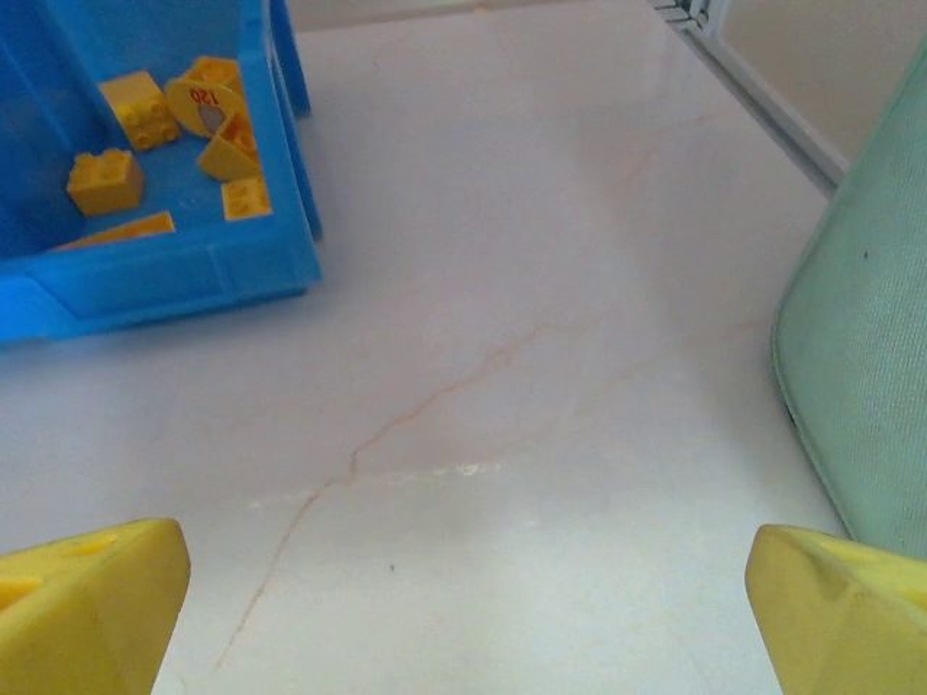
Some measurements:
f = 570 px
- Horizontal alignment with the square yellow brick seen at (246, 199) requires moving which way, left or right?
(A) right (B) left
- (B)
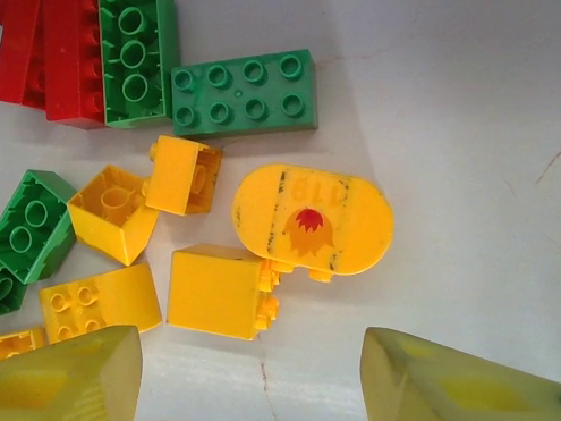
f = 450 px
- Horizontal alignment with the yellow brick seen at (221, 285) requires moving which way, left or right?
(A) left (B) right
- (A)
